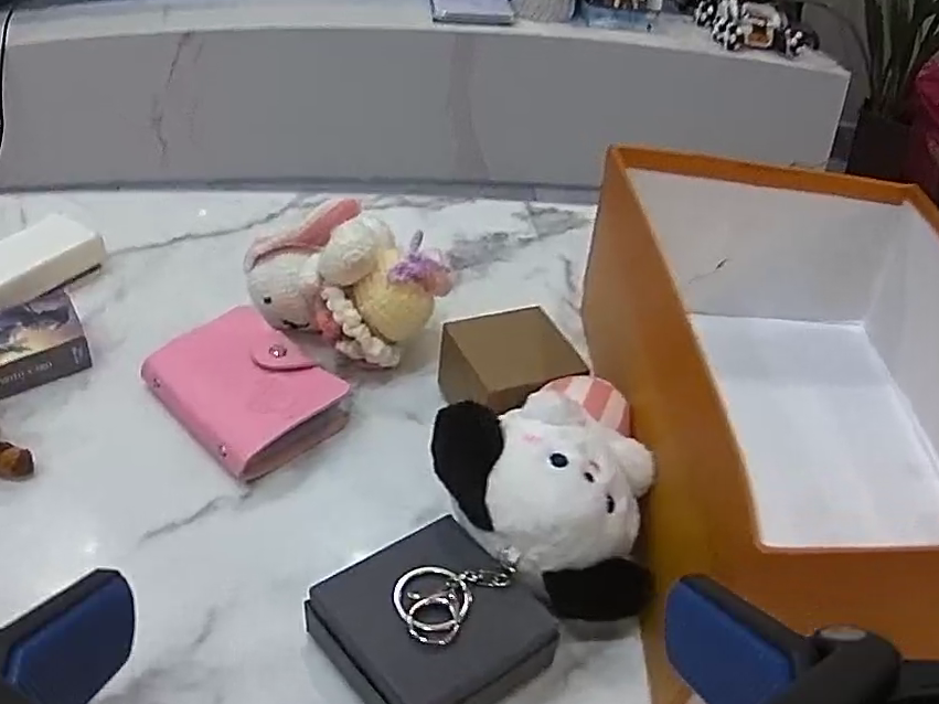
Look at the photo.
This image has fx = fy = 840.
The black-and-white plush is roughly eight centimetres across.
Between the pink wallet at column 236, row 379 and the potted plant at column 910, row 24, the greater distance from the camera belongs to the potted plant.
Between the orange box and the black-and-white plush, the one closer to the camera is the black-and-white plush.
